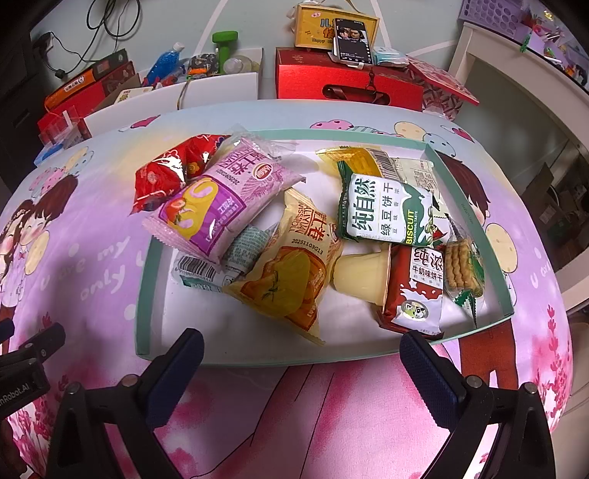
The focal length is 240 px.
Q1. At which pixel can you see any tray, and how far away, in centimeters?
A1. 144,282, 14.7 cm

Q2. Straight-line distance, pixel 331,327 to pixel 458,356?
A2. 11.1 cm

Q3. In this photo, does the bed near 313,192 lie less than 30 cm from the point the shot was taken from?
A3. not in the image

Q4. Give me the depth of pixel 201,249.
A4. 13.2 cm

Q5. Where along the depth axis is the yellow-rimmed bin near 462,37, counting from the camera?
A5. can't see any yellow-rimmed bin

